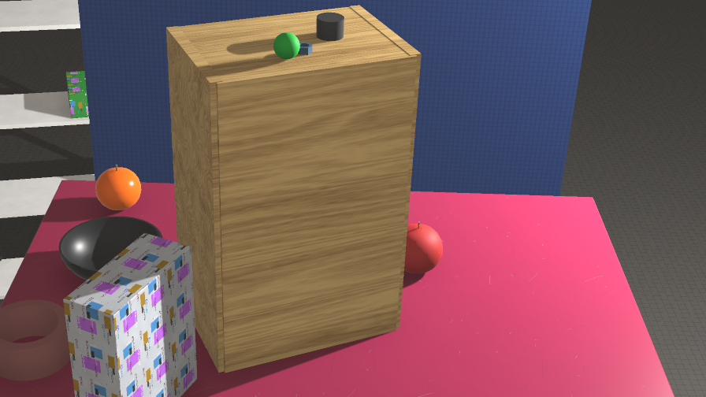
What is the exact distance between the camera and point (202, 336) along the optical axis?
1319 millimetres

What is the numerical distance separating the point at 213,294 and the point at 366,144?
25.4cm

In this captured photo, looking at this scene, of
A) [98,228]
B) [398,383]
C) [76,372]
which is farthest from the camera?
[98,228]

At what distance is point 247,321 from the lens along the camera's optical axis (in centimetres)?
124.9

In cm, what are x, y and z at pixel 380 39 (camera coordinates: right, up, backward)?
(3.3, 18.5, -120.5)

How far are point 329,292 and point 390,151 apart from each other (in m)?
0.197

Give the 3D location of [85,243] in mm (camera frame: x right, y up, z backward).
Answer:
(-380, -64, -1472)

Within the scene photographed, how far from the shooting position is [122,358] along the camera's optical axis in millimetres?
1085

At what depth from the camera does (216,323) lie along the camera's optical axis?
1240 millimetres

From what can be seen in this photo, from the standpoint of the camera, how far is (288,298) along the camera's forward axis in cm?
125.9

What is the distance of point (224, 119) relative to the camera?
1103 mm

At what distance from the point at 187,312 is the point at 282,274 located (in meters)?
0.122

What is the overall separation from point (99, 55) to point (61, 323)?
699 millimetres

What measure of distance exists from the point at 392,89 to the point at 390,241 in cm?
20.7

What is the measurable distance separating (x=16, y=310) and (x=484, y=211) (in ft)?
2.377

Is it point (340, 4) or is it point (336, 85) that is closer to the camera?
point (336, 85)

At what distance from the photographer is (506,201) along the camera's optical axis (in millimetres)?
1667

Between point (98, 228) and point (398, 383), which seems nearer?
point (398, 383)

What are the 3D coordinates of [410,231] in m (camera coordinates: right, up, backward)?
(0.081, -0.046, -1.451)

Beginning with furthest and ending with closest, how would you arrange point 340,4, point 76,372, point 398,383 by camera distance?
point 340,4 → point 398,383 → point 76,372

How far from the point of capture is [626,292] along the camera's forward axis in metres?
1.458

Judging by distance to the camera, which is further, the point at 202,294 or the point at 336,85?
the point at 202,294

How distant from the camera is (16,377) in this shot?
124.2cm
